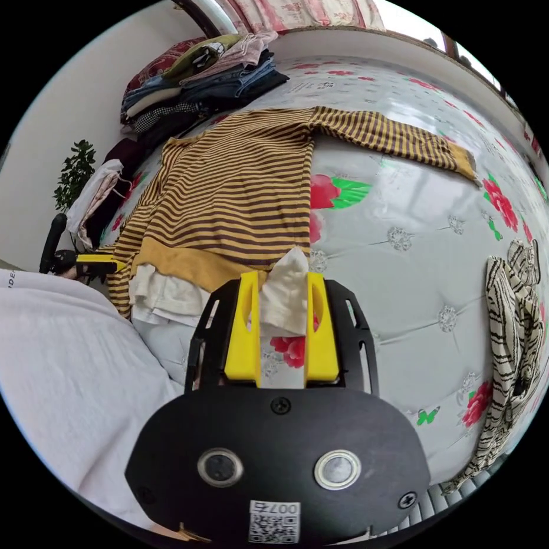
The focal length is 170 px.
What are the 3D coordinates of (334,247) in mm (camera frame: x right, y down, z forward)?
(101, -46, 268)

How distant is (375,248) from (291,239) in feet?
0.475

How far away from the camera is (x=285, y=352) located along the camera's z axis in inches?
9.68

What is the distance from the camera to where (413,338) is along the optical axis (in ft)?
0.634

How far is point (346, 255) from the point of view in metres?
0.258

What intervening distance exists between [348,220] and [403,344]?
0.740ft

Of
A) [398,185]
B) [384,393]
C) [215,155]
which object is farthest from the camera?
[215,155]

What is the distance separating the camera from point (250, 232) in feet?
0.989

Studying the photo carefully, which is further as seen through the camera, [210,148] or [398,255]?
[210,148]

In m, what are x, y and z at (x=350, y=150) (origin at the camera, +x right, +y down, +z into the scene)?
(0.187, -0.308, 0.320)

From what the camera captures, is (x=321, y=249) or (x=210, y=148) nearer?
(x=321, y=249)

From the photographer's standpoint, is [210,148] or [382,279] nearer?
[382,279]

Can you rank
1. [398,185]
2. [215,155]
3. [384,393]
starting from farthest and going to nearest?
[215,155] → [398,185] → [384,393]

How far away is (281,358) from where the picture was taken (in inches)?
9.63

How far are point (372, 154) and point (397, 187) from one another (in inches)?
4.56

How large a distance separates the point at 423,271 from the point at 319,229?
19.9 cm

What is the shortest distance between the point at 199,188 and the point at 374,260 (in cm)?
44.5

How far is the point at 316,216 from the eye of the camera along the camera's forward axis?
29.2 cm

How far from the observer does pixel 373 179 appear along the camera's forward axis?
0.282 meters

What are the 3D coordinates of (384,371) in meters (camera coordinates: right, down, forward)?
(0.166, 0.144, 0.192)

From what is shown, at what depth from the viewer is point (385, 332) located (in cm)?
20.9

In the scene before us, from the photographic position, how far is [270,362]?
0.810ft

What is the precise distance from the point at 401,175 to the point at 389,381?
0.406 metres
